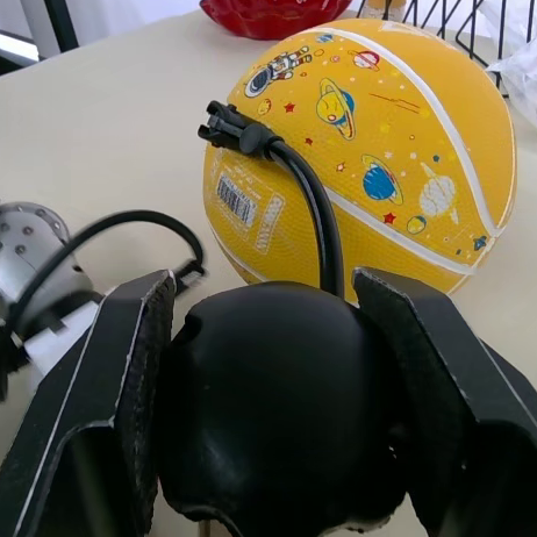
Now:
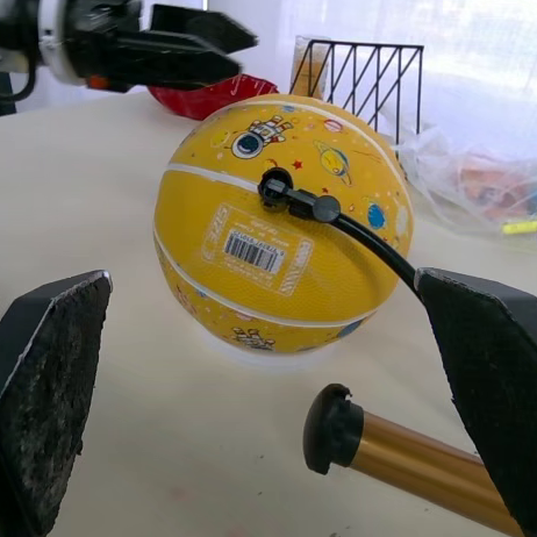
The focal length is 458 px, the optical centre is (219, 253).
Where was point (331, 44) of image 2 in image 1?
out of view
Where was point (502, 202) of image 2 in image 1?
out of view
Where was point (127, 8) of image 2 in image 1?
out of view
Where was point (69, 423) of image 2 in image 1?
on the gripper
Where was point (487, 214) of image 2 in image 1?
out of view
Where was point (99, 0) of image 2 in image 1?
out of view
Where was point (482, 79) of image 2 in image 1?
out of view
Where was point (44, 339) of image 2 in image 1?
on the gripper
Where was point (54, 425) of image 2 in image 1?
on the gripper
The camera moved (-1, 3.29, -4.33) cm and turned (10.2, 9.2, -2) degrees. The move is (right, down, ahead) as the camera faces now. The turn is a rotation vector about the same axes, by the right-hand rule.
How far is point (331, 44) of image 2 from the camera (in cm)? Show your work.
Same point in image 1: out of view, so can't triangulate
Depth by eye ≈ 67.8 cm
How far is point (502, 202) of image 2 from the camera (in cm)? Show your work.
Same point in image 1: out of view, so can't triangulate
Depth by eye ≈ 51.9 cm
